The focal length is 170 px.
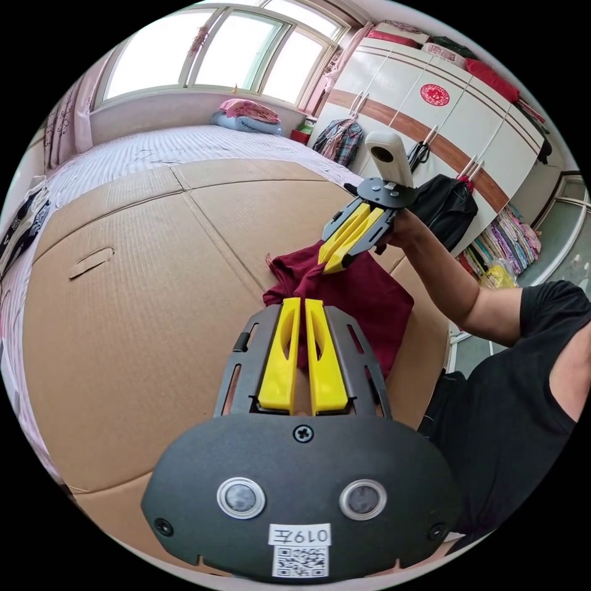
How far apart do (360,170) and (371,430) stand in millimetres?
2950

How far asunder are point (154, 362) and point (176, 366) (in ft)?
0.118

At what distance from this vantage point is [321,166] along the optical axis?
46.74 inches

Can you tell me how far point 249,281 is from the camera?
1.022 feet

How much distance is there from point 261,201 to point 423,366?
2.166ft

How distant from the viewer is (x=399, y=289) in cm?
42.0

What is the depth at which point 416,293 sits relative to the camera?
50.9 cm

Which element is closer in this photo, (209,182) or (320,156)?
(209,182)

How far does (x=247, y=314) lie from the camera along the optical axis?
0.276 meters

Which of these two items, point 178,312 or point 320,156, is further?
point 320,156

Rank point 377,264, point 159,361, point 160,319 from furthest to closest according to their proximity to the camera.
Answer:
point 377,264 → point 160,319 → point 159,361

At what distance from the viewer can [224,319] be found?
257 millimetres

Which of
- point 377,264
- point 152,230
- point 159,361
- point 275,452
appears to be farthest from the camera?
point 377,264

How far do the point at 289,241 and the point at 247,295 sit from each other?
194 millimetres

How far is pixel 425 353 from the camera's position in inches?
14.99

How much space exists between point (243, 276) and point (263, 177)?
0.566 m

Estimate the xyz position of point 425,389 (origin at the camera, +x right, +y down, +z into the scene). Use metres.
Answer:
(0.311, 0.220, 0.324)

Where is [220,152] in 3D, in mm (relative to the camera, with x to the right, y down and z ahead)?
(-481, -902, 765)

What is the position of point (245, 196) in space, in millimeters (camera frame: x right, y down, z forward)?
(-169, -330, 483)

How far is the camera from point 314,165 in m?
1.118

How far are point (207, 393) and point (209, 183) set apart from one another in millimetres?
624

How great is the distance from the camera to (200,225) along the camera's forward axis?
350 mm

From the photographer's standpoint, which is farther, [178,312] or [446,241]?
[446,241]
